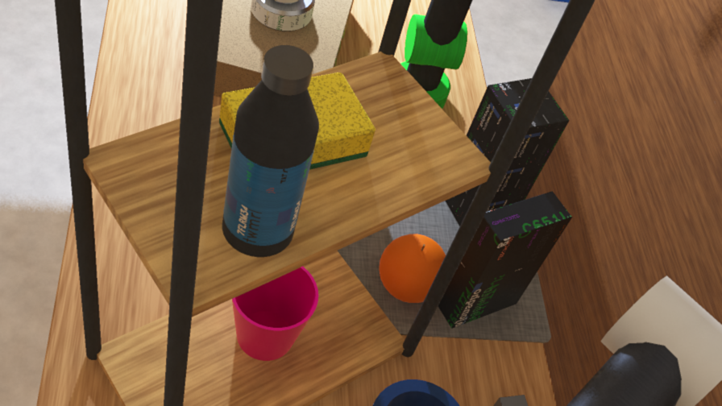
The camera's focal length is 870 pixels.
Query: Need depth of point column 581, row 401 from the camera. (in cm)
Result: 45.2 centimeters or so.
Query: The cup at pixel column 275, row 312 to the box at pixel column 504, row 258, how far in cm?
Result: Just about 25.7 centimeters.
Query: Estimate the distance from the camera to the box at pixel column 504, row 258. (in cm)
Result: Its depth is about 91.4 centimeters.
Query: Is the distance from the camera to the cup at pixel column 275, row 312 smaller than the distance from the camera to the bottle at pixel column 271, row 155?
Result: nope
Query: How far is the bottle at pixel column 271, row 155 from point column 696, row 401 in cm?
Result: My estimate is 28.3 centimeters.
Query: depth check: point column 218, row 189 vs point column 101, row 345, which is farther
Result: Looks like point column 101, row 345.
